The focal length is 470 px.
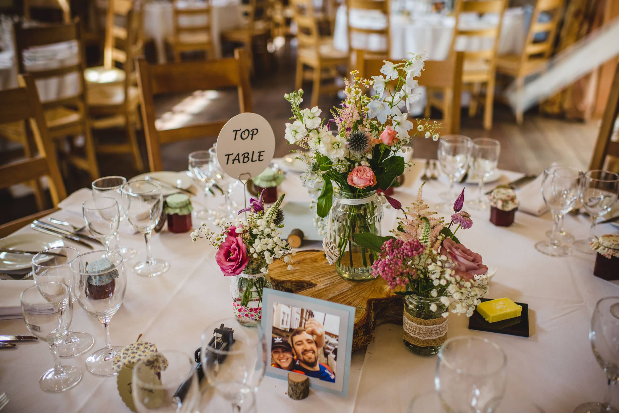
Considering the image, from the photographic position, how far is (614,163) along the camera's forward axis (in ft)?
9.02

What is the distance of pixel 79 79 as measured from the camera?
111 inches

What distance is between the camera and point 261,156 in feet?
3.58

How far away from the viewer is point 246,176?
3.57ft

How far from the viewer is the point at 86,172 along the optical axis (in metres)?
3.54

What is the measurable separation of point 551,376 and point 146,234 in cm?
90

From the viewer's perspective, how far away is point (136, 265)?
1.13m

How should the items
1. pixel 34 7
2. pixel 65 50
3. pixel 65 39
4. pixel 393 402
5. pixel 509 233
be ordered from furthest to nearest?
pixel 34 7 > pixel 65 50 > pixel 65 39 > pixel 509 233 > pixel 393 402

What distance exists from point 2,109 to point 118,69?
324 centimetres

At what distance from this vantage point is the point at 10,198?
311cm

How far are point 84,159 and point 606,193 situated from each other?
9.82 feet

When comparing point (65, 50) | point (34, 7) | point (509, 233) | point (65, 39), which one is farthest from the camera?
point (34, 7)

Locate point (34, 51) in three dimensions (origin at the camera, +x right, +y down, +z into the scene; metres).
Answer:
(-1.93, -1.09, 3.28)

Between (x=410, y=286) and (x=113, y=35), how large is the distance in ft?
12.5

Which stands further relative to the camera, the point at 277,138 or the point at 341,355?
the point at 277,138

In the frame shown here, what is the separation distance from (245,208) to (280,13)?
7.06 m

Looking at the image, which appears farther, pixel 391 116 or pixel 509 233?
pixel 509 233

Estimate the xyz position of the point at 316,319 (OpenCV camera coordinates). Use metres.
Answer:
(0.01, 0.18, 0.76)

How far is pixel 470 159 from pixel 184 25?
14.7 ft

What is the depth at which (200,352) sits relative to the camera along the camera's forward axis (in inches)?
31.5

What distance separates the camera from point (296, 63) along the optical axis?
22.9 feet

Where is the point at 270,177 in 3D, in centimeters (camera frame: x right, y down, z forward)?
(-12, -9, 141)

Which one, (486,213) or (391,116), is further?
(486,213)
